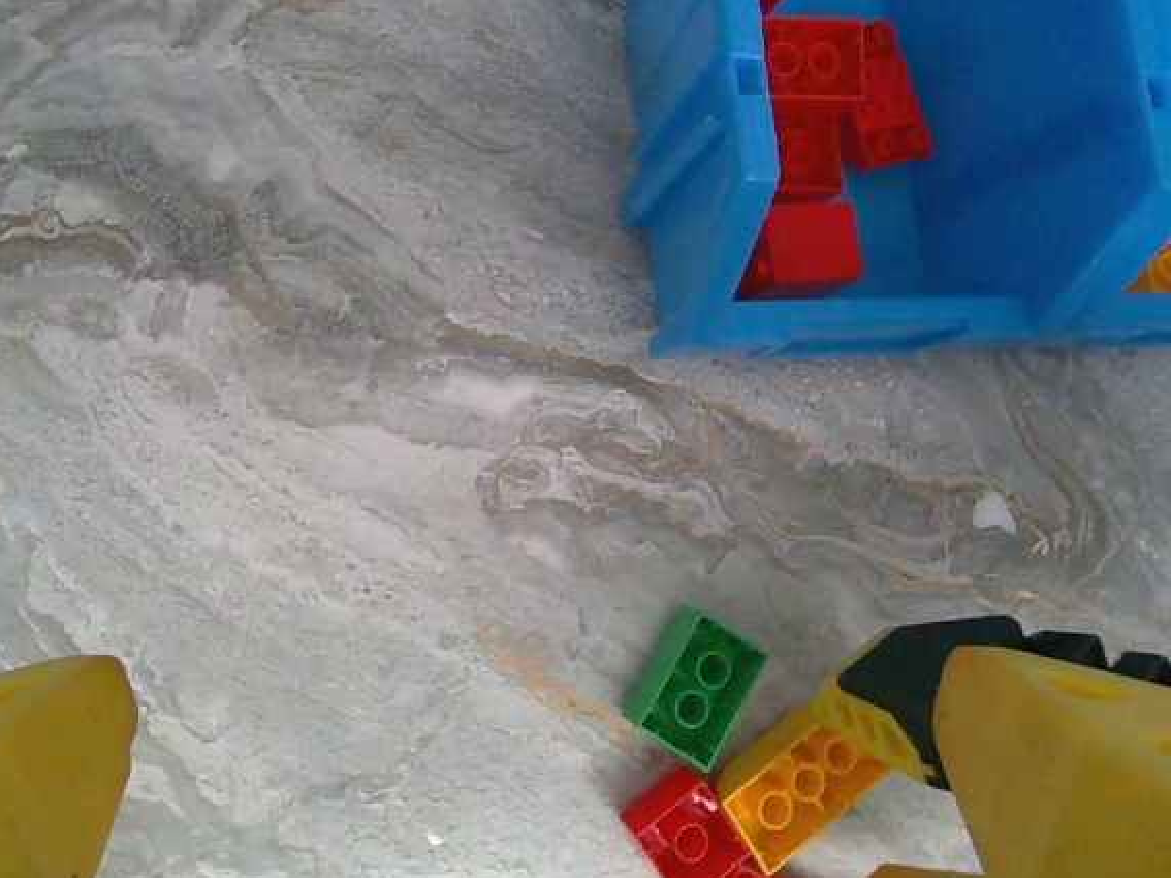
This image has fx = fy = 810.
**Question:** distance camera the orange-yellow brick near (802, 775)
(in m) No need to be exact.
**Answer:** About 0.30 m

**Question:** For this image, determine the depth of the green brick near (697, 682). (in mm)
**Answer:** About 294 mm

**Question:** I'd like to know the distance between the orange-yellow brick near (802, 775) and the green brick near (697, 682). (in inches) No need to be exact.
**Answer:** About 2 in

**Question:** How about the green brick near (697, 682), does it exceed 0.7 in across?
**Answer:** Yes

